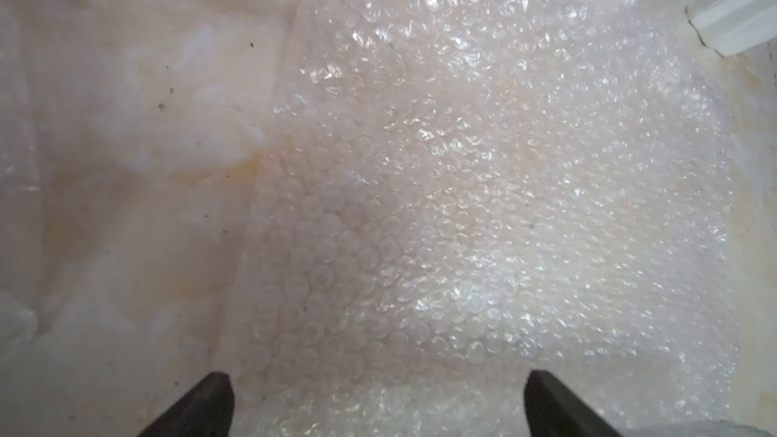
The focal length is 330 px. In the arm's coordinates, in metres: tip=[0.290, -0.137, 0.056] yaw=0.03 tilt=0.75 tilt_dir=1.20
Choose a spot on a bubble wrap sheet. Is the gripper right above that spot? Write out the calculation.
Bubble wrap sheet: at (486, 229)
Going straight down, the gripper lands at: (338, 355)
Gap right in the image ~ 0.076 m
Gap up in the image ~ 0.053 m
Image right, in the arm's axes = (cos(yaw), sin(yaw)) = (cos(0.03), sin(0.03)) = (1.000, 0.030)
Image up, in the arm's axes = (-sin(yaw), cos(yaw)) = (-0.030, 1.000)
Move = gap right * image right + gap up * image up = 0.076 * (1.000, 0.030) + 0.053 * (-0.030, 1.000) = (0.074, 0.055) m
New position = tip + move = (0.290, -0.137) + (0.074, 0.055) = (0.364, -0.082) m
Length of the move = sqrt(0.074**2 + 0.055**2) = 0.092 m
Lined up (within 0.02 m)? 0.092 >= 0.02, so no
